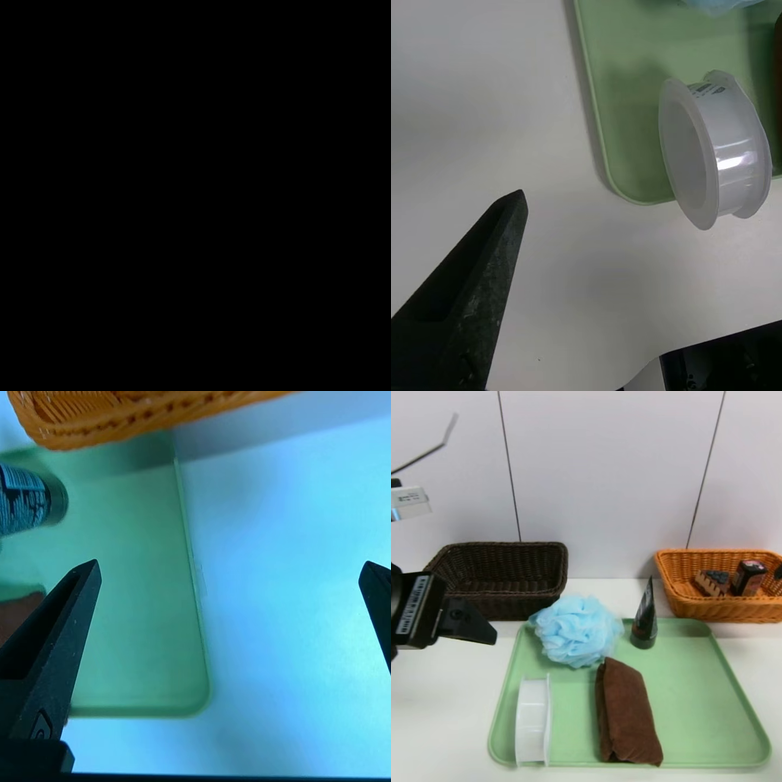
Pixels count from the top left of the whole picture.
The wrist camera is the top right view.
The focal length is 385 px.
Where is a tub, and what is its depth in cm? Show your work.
Location: (713, 156)
Edges: (697, 82), (733, 215)
Apparent span = √((733 − 697)² + (215 − 82)²) = 138 px
True span ≈ 8.8 cm
Depth = focal length × true span ÷ apparent span = 385 × 8.8 ÷ 138 = 24.6 cm
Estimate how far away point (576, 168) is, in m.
0.314
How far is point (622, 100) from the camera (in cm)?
31.2
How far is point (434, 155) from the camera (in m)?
0.292
